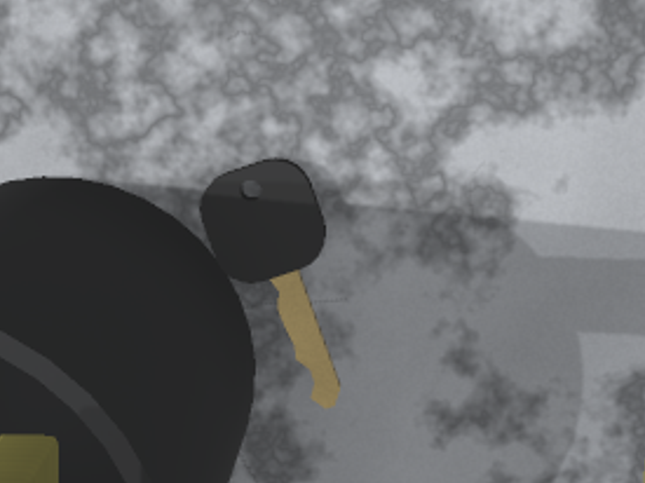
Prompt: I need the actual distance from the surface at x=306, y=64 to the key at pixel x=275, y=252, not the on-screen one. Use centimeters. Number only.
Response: 3.6

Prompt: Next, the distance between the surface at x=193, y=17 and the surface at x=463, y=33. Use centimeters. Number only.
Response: 5.0

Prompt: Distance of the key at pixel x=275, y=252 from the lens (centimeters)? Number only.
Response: 24.5

